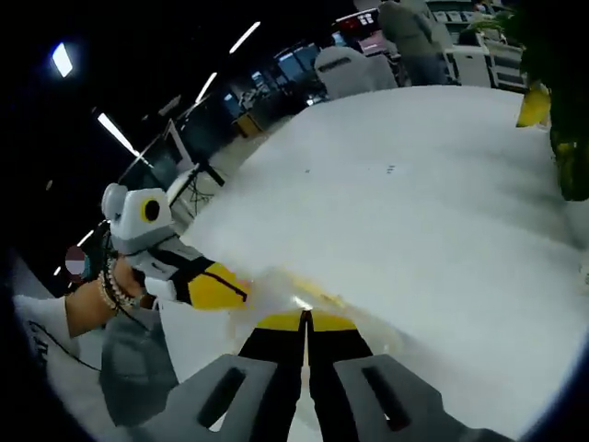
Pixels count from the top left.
distance from camera to the spot at column 301, row 138? Roughly is fine.
roughly 0.68 meters
Does the spot at column 370, row 82 appear closer to the camera than the spot at column 341, row 221 in this picture? Return a boolean.
false
Camera-to-spot at column 398, row 230 range? Roughly is fine.
roughly 0.25 meters
Quick one: depth of the spot at column 362, row 157? Roughly is fine.
roughly 0.41 meters
